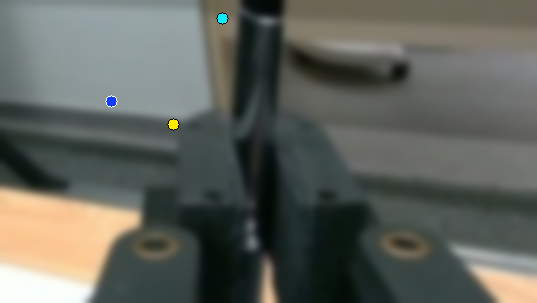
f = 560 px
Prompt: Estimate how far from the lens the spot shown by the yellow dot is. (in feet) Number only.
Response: 5.2

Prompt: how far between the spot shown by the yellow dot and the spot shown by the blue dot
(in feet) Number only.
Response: 0.7

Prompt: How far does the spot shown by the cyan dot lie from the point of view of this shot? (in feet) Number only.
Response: 4.6

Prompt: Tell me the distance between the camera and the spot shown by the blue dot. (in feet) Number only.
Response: 5.3

